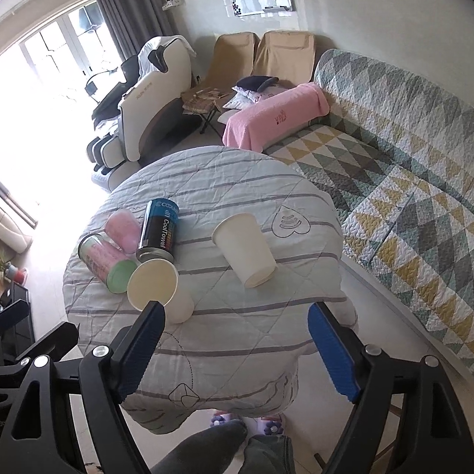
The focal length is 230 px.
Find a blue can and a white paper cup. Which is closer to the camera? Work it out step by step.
Blue can: pixel (158, 235), depth ~ 35.0 cm
White paper cup: pixel (238, 237), depth ~ 31.1 cm
Comparison: 31.1 < 35.0
Closer: white paper cup
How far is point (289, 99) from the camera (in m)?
0.937
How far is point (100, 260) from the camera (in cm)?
33.9
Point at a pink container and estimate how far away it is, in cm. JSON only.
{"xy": [123, 227], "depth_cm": 38.3}
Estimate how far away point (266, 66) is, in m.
1.266
